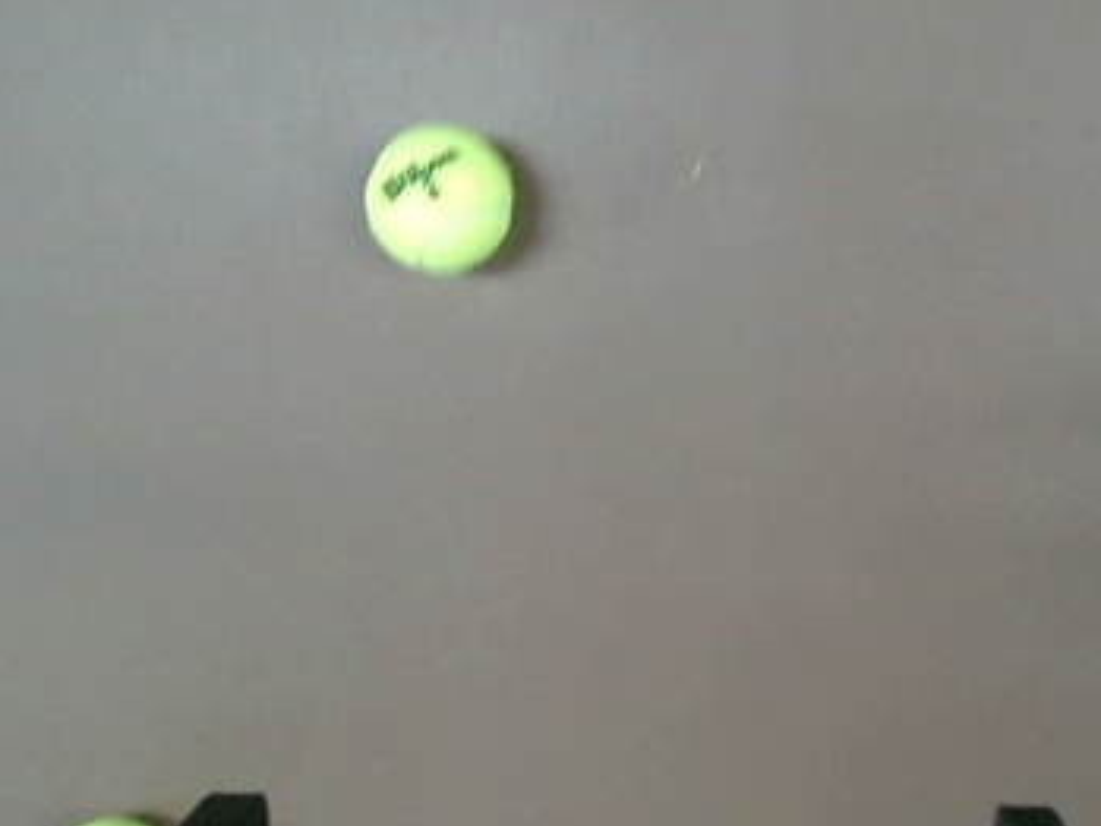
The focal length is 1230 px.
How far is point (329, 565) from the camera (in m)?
0.659
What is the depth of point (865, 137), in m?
0.596
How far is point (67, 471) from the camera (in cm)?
66.7
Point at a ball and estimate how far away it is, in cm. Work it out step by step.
Pixel: (436, 193)
Edges: (364, 198), (512, 198)
Span in pixels = 512 - 364 = 148 px
Actual span ≈ 6.9 cm
Depth = focal length * actual span / span in pixels = 1230 * 6.9 / 148 = 57.3 cm
